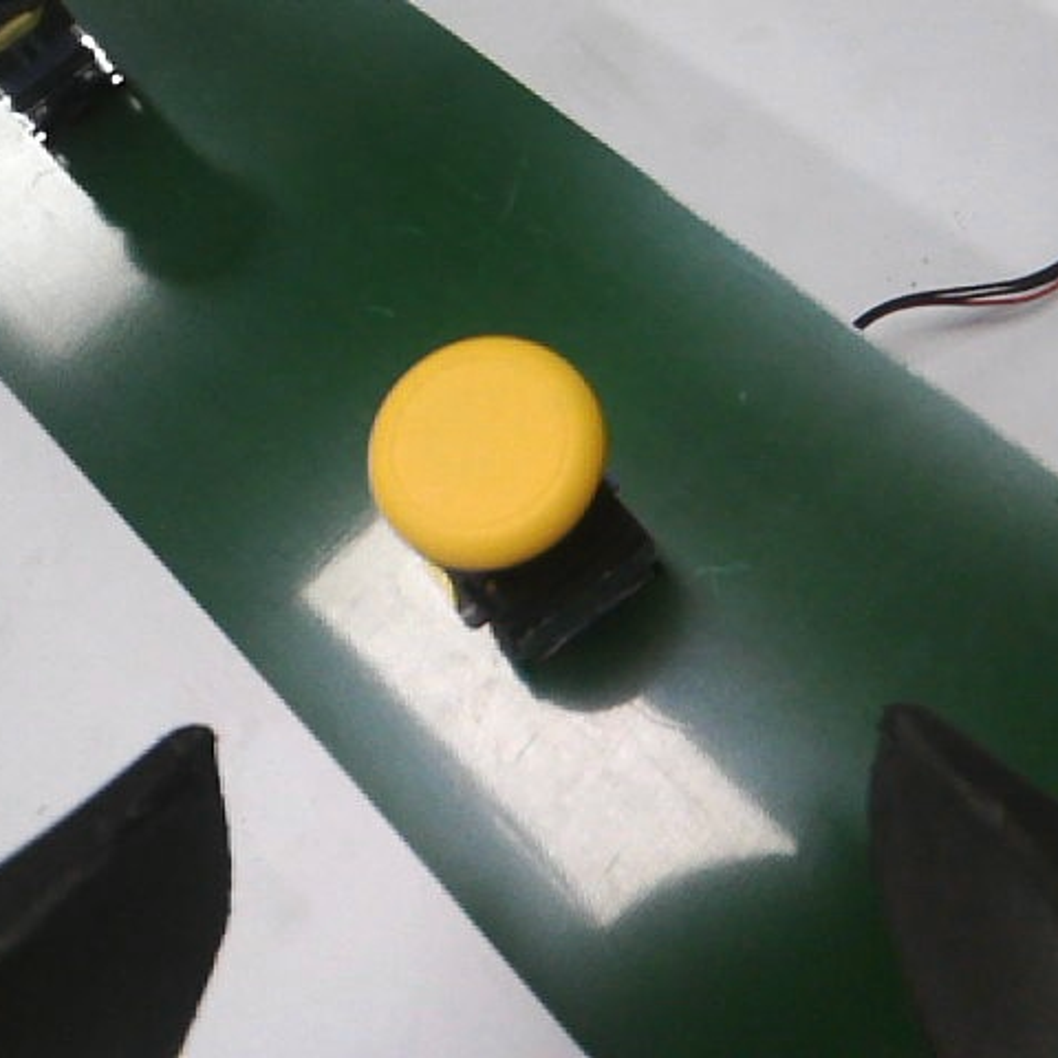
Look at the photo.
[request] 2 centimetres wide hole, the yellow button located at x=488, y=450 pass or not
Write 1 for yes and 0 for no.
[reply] 0
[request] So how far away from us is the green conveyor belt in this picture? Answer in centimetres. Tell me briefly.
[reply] Estimated at 28.0 centimetres.
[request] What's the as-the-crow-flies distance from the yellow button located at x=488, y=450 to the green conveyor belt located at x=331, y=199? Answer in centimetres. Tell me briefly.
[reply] roughly 13.6 centimetres
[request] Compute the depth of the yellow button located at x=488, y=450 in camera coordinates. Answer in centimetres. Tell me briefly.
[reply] 17.2 centimetres, roughly.
